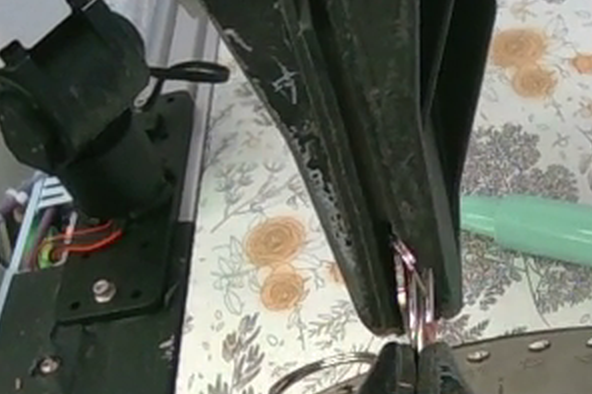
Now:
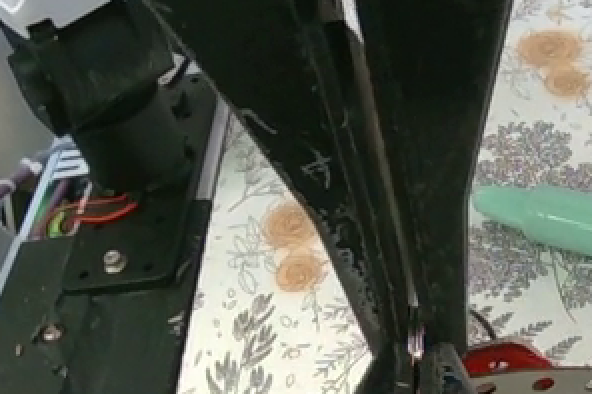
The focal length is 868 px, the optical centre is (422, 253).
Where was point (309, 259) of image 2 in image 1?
[291, 276]
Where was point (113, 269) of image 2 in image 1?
[102, 298]
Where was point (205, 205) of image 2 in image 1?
[187, 226]
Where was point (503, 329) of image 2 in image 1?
[480, 336]
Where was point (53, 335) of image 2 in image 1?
[50, 366]
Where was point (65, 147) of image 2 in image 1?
[46, 176]
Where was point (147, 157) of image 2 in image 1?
[127, 183]
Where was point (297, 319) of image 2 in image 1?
[282, 337]
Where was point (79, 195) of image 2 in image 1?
[65, 222]
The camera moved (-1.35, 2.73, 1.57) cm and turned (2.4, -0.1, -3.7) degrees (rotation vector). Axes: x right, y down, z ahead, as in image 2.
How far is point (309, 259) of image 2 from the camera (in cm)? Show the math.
Match in image 1: (291, 276)
Lens distortion: small
Without the rotation = (291, 276) rotated by (-2.4, 0.1, 3.7) degrees = (290, 304)
Shift in y = 304 − 259 = 45 px
Pixels from centre = 304 − 253 = 51 px
Depth = (focal length × move down − pixels from centre × move ahead) ÷ shift = (868 × 2.73 − 51 × 1.57) ÷ 45 = (2369.64 − 80.07) ÷ 45 = 2289.57 ÷ 45 = 50.9 cm
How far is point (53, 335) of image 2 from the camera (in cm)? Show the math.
Match in image 1: (50, 366)
Lens distortion: small
Without the rotation = (50, 366) rotated by (-2.4, 0.1, 3.7) degrees = (42, 379)
Shift in y = 379 − 335 = 44 px
Pixels from centre = 379 − 253 = 126 px
Depth = (focal length × move down − pixels from centre × move ahead) ÷ shift = (868 × 2.73 − 126 × 1.57) ÷ 44 = (2369.64 − 197.82) ÷ 44 = 2171.82 ÷ 44 = 49.4 cm
